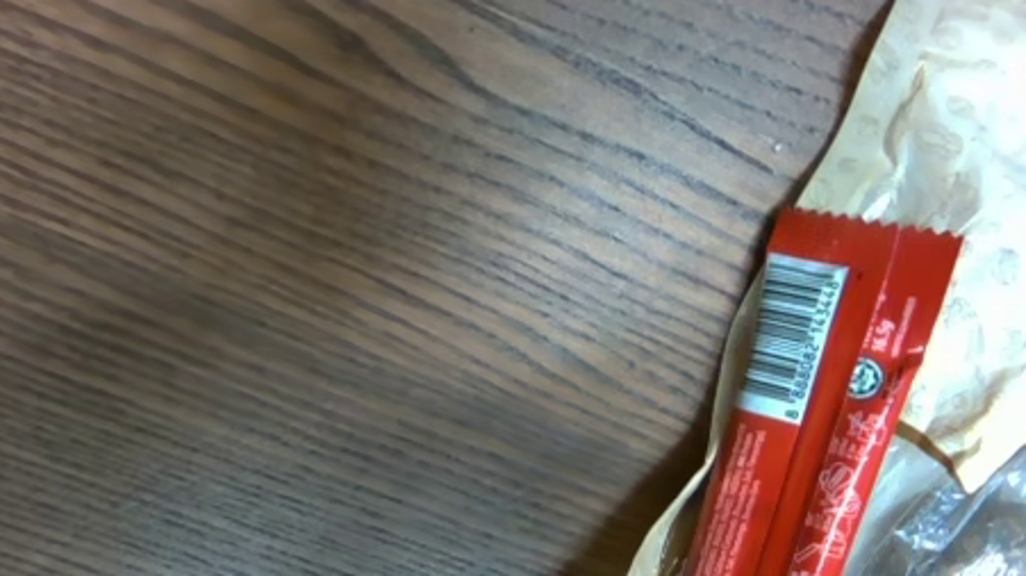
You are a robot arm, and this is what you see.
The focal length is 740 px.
Q1. camera to the barcode at (801, 283) distance pls
Roughly is fine. Reply in plain English.
A1. 148 millimeters or so.

Q2. Compute the real length of the barcode at (801, 283). Roughly is fine. Reply in plain English.
A2. About 32 millimeters, I think.

Q3. In the real world, how wide is the barcode at (801, 283)? Roughly is fine. Reply in plain English.
A3. Around 13 millimeters, I'd say.

